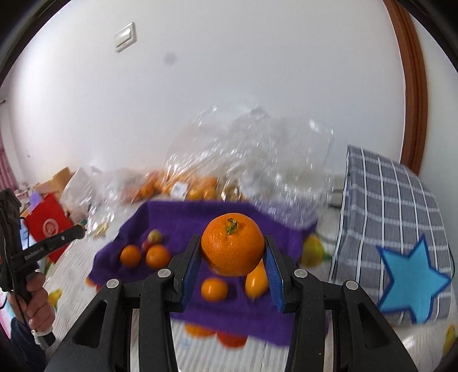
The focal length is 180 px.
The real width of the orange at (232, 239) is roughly 1.6 inches.
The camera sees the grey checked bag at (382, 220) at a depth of 8.3 inches.
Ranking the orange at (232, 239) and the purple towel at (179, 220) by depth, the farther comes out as the purple towel.
